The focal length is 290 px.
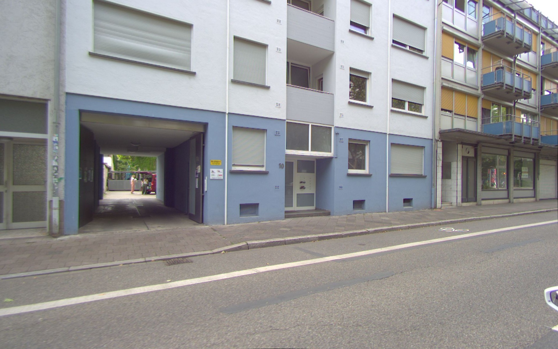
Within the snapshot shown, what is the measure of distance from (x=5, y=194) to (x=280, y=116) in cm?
786

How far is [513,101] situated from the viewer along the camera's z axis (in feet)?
62.8

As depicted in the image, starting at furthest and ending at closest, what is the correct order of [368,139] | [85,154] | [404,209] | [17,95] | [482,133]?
1. [482,133]
2. [404,209]
3. [368,139]
4. [85,154]
5. [17,95]

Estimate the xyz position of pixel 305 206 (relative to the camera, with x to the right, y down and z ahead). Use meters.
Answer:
(1.01, 1.19, 11.93)

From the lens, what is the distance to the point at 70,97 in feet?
22.9

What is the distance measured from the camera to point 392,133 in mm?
12859

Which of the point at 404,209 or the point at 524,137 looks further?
the point at 524,137

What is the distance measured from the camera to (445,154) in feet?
51.8

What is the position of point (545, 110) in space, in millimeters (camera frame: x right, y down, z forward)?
(19988, -4814, 21631)

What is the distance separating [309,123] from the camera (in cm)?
1074

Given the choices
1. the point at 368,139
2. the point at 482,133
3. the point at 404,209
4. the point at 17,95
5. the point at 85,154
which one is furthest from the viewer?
the point at 482,133

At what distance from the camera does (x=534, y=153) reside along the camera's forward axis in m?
20.6

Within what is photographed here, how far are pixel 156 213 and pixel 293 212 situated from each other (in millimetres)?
4998

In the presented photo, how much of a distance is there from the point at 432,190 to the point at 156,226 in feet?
42.0

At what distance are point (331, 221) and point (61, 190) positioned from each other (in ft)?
24.6

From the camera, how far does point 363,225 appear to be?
352 inches

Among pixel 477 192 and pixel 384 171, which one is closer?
pixel 384 171

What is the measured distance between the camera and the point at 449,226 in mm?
9309

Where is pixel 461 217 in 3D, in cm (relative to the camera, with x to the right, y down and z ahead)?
(722, 158, 1147)

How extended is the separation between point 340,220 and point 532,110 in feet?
65.4

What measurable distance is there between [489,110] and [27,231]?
24.3 metres

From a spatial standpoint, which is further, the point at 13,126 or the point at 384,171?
the point at 384,171

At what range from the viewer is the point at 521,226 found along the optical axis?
9.33 meters
